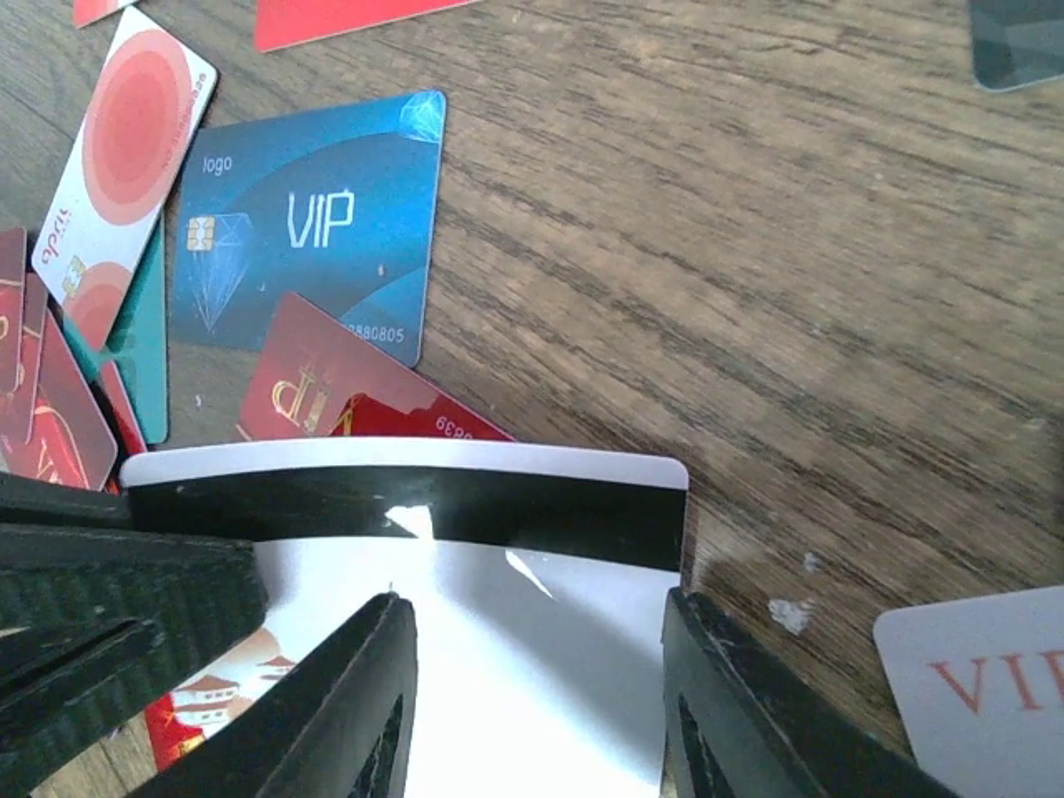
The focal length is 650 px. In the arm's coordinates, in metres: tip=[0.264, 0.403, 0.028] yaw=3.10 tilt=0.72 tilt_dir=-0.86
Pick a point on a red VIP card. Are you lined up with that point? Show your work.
Red VIP card: at (316, 364)
Going straight down, the gripper lands at: (561, 622)
Offset right in the picture: about -0.062 m
Offset up in the picture: about 0.044 m
Picture right, in the arm's axes = (cos(yaw), sin(yaw)) = (cos(3.10), sin(3.10)) = (-0.999, 0.042)
Picture up, in the arm's axes = (-sin(yaw), cos(yaw)) = (-0.042, -0.999)
Move = offset right * picture right + offset up * picture up = -0.062 * (-0.999, 0.042) + 0.044 * (-0.042, -0.999) = (0.060, -0.047) m
Target = tip + move = (0.264, 0.403) + (0.060, -0.047) = (0.324, 0.356) m
Distance to move = sqrt(0.060^2 + (-0.047)^2) = 0.076 m
Lined up (within 0.02 m)? 0.076 >= 0.02, so no
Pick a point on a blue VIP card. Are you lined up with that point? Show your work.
Blue VIP card: at (311, 203)
Going straight down, the gripper lands at: (561, 622)
Offset right in the picture: about -0.064 m
Offset up in the picture: about 0.080 m
Picture right, in the arm's axes = (cos(yaw), sin(yaw)) = (cos(3.10), sin(3.10)) = (-0.999, 0.042)
Picture up, in the arm's axes = (-sin(yaw), cos(yaw)) = (-0.042, -0.999)
Move = offset right * picture right + offset up * picture up = -0.064 * (-0.999, 0.042) + 0.080 * (-0.042, -0.999) = (0.061, -0.083) m
Target = tip + move = (0.264, 0.403) + (0.061, -0.083) = (0.325, 0.320) m
Distance to move = sqrt(0.061^2 + (-0.083)^2) = 0.103 m
Lined up (within 0.02 m)? 0.103 >= 0.02, so no
